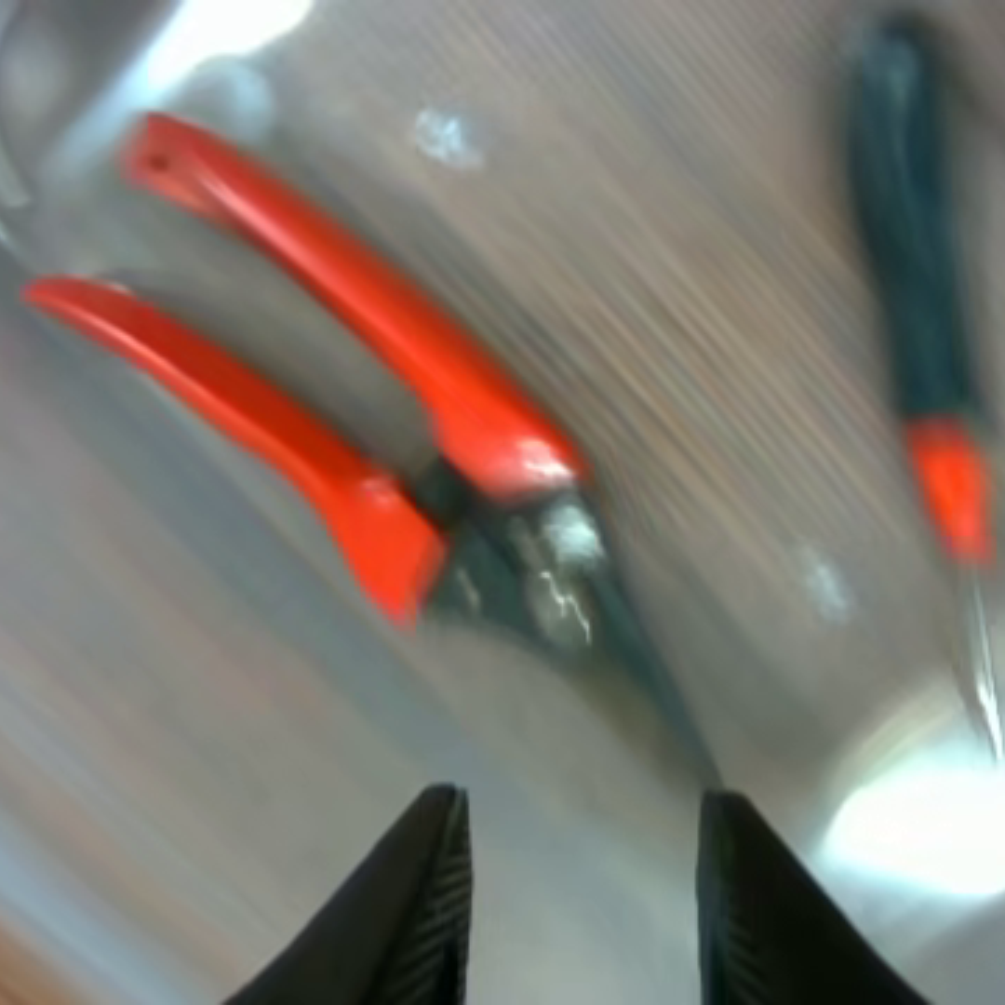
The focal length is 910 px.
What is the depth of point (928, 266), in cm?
17.3
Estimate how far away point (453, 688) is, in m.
0.203
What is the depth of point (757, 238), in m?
0.179
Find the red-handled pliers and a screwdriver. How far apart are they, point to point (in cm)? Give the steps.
Red-handled pliers: pixel (473, 542), depth ≈ 17.6 cm
Screwdriver: pixel (903, 194), depth ≈ 17.0 cm
Offset in the image plane ≈ 10.5 cm
Depth offset = 17.6 - 17.0 = 0.6 cm
Distance = √(offset in the image plane² + depth offset²) = √(10.5² + 0.6²) = 10.5 cm
